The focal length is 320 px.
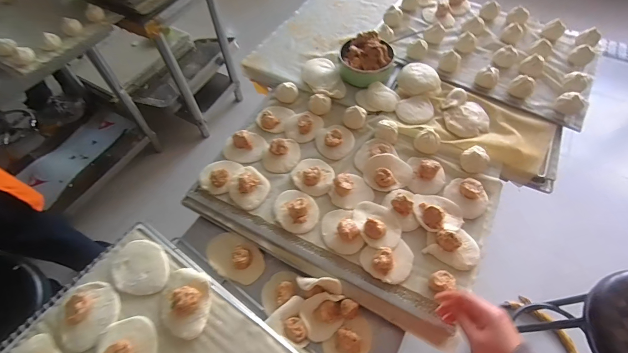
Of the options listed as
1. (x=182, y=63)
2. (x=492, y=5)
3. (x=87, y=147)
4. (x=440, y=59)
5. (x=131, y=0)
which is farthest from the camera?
(x=182, y=63)

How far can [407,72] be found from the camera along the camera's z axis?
0.823 metres

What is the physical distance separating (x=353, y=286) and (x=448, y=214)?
0.808 feet

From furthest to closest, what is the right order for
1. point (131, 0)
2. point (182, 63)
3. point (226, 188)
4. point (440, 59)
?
point (182, 63) → point (131, 0) → point (440, 59) → point (226, 188)

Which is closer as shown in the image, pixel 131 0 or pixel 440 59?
pixel 440 59

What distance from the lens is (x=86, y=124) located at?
1658mm

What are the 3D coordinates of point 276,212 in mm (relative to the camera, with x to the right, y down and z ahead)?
(-79, 76, 666)

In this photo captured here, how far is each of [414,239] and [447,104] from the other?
363 millimetres

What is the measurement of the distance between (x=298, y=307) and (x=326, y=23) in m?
0.841

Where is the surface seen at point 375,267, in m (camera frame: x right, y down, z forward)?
(0.113, 0.168, 0.587)

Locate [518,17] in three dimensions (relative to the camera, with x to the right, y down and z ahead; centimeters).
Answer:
(61.7, -47.9, 95.6)

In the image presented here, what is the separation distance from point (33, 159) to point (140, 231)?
1.435 meters

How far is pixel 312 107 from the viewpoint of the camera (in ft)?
2.622

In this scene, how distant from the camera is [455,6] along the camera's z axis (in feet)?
3.382

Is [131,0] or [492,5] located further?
[131,0]

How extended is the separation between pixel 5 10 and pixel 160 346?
1371 millimetres

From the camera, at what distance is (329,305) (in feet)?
1.923

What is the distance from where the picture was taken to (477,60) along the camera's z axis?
91.1 centimetres

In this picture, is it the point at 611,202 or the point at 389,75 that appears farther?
the point at 611,202

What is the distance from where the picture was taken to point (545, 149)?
73.1cm

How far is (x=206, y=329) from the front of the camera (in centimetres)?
50.8

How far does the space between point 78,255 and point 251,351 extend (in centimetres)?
98.8

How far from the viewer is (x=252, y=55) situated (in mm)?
911
